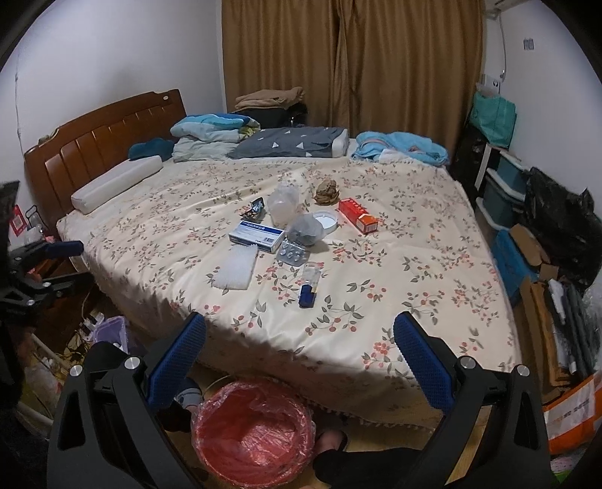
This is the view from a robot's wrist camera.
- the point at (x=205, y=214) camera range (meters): 0.710
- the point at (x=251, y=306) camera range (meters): 0.425
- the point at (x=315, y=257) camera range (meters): 0.520
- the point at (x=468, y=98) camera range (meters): 1.350
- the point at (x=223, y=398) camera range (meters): 0.503
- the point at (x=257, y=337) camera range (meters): 0.383
